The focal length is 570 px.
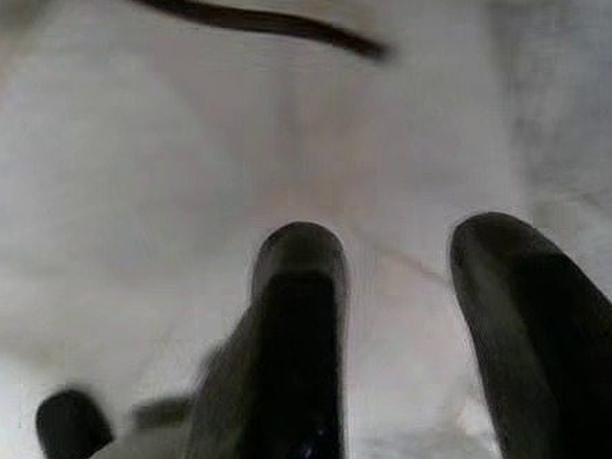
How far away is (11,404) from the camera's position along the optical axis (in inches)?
25.81

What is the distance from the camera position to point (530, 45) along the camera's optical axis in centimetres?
72.9

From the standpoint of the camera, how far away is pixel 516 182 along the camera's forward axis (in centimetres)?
64.9

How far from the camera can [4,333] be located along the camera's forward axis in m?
0.658

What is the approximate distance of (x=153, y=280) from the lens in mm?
656

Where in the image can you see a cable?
[237, 11]

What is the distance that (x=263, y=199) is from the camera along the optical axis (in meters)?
0.656

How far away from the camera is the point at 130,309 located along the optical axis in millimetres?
656

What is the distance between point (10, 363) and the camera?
0.657m

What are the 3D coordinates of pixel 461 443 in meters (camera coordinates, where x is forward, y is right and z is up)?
(0.640, 0.179, -0.245)

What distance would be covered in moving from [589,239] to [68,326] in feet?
2.004

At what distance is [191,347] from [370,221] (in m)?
0.252

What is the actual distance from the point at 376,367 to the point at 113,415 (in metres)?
0.306

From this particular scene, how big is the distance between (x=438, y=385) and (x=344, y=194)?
24.7 cm

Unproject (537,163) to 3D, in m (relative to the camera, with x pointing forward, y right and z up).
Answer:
(0.656, 0.276, 0.079)
